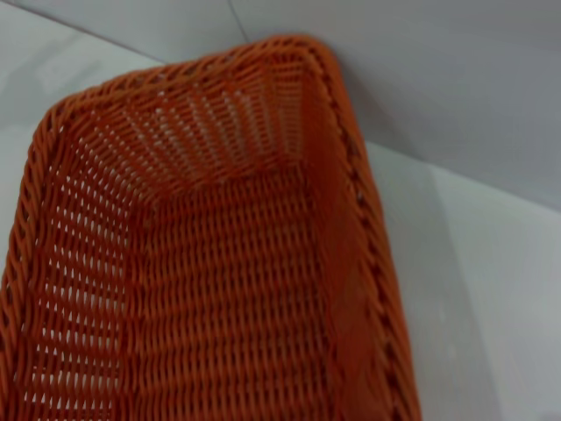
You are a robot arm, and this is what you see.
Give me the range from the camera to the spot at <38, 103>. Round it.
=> I'd estimate 0.50 m.
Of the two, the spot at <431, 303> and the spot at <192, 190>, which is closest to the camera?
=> Pretty sure it's the spot at <431, 303>.
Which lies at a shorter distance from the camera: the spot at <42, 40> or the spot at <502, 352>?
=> It looks like the spot at <502, 352> is nearer.
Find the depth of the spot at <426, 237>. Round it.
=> About 0.34 m from the camera.
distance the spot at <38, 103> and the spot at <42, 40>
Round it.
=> Roughly 0.09 m.
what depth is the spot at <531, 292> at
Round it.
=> 0.30 m or so.
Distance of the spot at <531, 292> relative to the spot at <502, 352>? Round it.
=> About 0.04 m.
